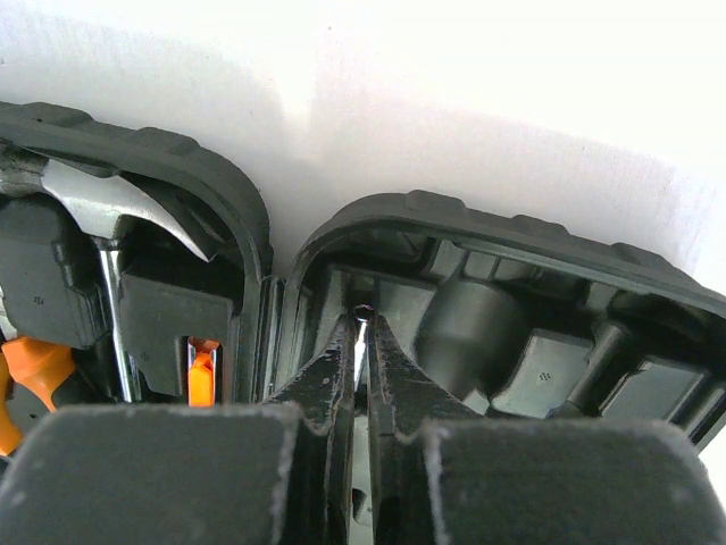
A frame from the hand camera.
Seen from the camera, the hammer @ column 125, row 204 lies at a depth of 0.123 metres.
In this image, point column 18, row 414 is behind point column 209, row 303 by roughly 0.033 metres.
Measured point to point, the hammer @ column 125, row 204 and the orange pliers @ column 21, row 380 are 0.085 metres apart.
Seen from the camera, the orange pliers @ column 21, row 380 lies further off than the case @ column 511, row 237 by about 0.039 metres.
